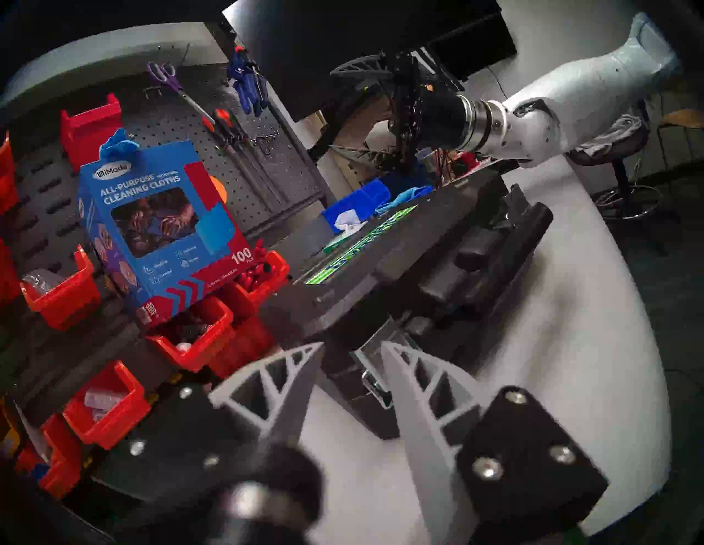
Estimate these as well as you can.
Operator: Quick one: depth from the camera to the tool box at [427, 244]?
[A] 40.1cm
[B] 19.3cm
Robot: [B]
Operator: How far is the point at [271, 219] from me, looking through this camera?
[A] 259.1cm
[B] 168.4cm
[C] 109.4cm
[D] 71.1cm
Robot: [D]
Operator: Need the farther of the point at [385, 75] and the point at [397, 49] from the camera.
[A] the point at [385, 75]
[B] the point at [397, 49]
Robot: [B]
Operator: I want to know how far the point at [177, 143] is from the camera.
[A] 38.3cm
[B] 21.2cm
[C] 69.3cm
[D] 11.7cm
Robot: [A]
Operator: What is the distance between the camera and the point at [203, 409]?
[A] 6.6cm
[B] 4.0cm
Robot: [A]
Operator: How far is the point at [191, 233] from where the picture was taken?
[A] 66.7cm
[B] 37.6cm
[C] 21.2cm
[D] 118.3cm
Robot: [B]
